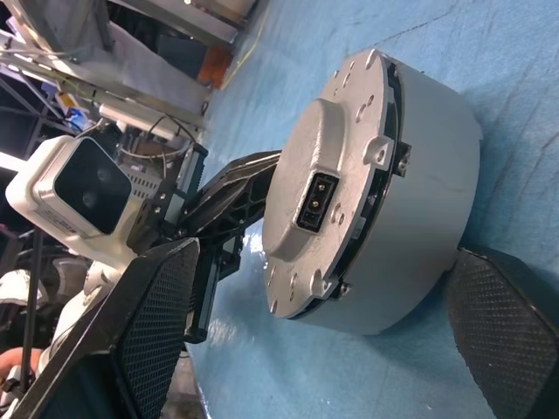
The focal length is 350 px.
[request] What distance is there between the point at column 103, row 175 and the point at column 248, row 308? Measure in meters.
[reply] 0.123 meters
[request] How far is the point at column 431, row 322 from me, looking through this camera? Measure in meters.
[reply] 0.104 meters
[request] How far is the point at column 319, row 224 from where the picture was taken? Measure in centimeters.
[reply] 9.9 centimeters
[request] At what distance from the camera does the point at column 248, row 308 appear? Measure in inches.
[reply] 9.0 inches
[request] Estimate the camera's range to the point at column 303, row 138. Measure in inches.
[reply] 4.4 inches
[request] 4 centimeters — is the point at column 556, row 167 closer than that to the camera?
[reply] No
